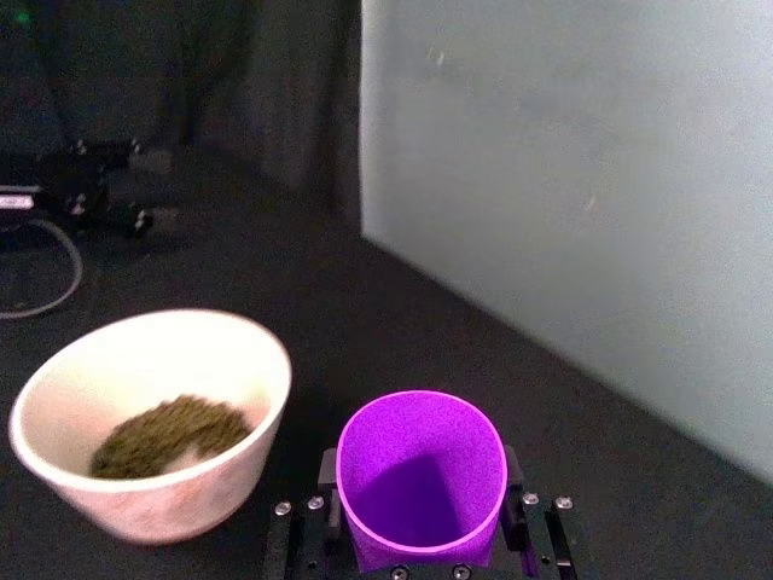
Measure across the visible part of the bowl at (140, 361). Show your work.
Real span ~ 13.0 cm
Opposite edges: (74, 342), (255, 485)
Span in the image = sqrt((255 - 74)**2 + (485 - 342)**2) = 231 px
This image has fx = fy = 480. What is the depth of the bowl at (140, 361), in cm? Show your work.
Depth = focal length * real span / span in the image = 480 * 13.0 / 231 = 27.0 cm
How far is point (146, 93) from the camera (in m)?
0.770
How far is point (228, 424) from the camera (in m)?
0.309
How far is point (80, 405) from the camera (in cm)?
26.7
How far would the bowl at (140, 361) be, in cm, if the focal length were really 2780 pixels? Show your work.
Depth = focal length * real span / span in the image = 2780 * 13.0 / 231 = 156.5 cm
